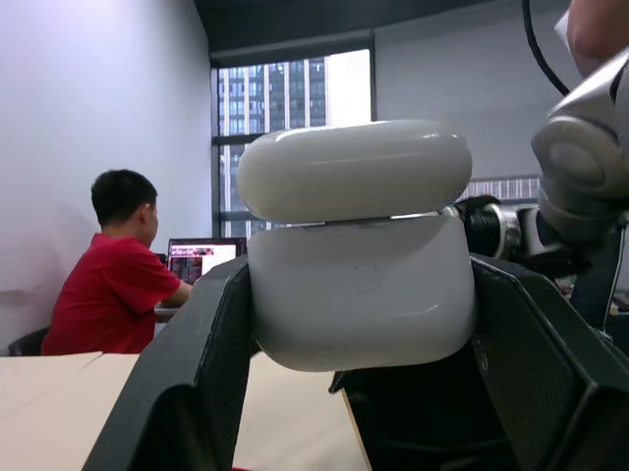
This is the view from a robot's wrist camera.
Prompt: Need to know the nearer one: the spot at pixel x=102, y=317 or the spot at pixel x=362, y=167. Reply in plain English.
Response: The spot at pixel x=362, y=167 is in front.

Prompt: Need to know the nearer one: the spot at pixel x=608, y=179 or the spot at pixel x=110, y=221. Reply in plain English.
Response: The spot at pixel x=608, y=179 is in front.

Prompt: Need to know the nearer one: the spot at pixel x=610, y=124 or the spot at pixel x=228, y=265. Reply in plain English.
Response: The spot at pixel x=228, y=265 is in front.

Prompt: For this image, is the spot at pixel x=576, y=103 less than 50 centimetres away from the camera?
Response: yes

